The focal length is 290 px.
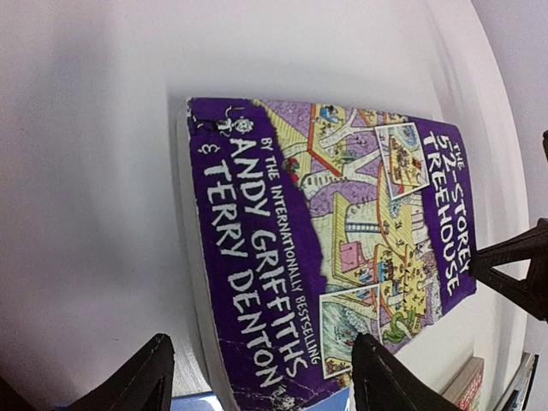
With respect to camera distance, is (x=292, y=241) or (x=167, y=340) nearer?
(x=167, y=340)

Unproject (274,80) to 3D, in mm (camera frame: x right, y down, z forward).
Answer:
(4, -61, 141)

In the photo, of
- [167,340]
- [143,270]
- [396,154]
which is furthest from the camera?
[396,154]

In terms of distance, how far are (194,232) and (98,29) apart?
10.4 centimetres

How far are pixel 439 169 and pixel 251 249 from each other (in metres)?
0.13

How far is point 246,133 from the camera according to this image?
10.7cm

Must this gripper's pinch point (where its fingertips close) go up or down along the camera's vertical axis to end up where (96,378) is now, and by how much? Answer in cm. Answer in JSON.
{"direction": "down", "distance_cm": 2.5}

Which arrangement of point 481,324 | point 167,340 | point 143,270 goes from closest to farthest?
point 167,340
point 143,270
point 481,324

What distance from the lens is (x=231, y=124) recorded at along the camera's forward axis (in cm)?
10.5

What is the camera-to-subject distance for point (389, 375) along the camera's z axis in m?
0.07

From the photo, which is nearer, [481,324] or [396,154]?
[396,154]

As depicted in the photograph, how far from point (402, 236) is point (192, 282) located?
0.348ft

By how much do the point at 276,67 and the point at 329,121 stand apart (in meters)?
0.04

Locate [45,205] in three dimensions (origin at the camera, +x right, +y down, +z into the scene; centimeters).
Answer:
(-8.7, 0.2, 9.3)

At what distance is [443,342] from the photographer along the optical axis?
0.20 meters

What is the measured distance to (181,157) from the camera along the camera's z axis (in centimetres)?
10.6

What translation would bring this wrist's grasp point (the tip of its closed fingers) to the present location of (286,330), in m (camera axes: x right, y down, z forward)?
(0.007, -0.002, 0.011)

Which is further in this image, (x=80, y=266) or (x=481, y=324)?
(x=481, y=324)

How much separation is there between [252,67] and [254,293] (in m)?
0.11

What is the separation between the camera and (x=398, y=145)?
14.6cm

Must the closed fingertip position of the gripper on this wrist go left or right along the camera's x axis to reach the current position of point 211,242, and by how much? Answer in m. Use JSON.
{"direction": "left", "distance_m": 0.019}

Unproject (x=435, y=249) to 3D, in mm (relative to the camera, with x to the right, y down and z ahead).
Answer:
(102, 30, 154)

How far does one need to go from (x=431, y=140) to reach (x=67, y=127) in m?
0.20

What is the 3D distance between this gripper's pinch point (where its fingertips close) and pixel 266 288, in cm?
2.2

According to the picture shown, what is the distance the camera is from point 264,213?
10.8 centimetres

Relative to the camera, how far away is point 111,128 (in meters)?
0.11

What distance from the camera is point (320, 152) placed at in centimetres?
12.2
